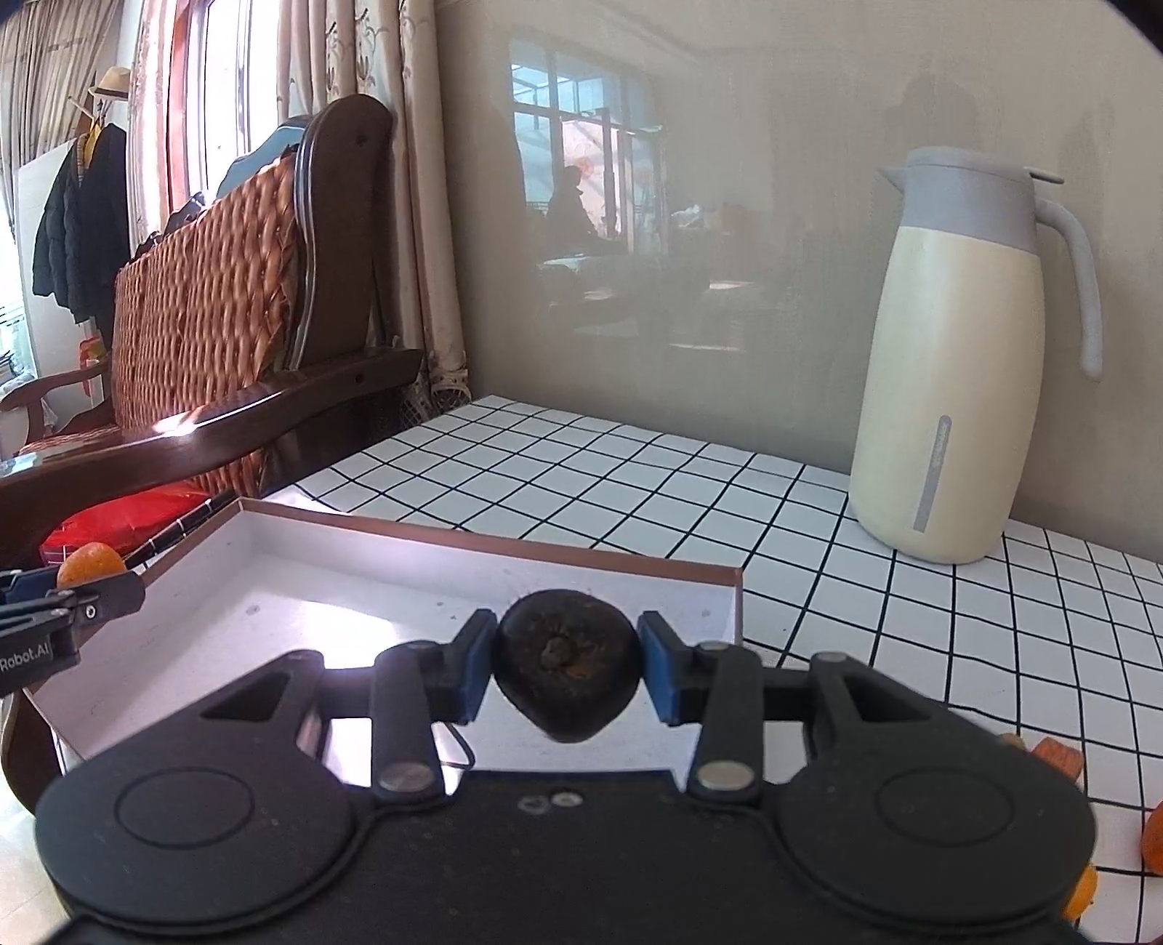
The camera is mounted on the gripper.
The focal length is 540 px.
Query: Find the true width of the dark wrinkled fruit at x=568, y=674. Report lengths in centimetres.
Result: Just about 3.7cm.
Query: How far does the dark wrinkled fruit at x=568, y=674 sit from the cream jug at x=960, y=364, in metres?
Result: approx 0.292m
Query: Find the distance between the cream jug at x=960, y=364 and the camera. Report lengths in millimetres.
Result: Roughly 252mm.
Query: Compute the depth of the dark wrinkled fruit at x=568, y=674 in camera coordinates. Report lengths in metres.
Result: Maybe 0.120m.
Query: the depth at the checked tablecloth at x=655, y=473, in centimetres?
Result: I'd estimate 44.3cm.
